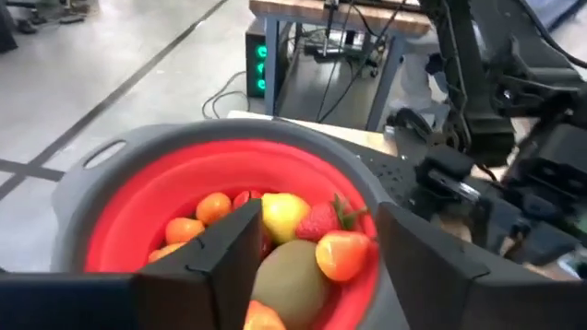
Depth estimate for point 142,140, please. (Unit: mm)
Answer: 220
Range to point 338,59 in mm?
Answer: 2421
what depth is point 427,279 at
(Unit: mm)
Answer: 70
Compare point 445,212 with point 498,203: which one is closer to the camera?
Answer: point 498,203
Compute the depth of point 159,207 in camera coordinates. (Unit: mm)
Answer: 225
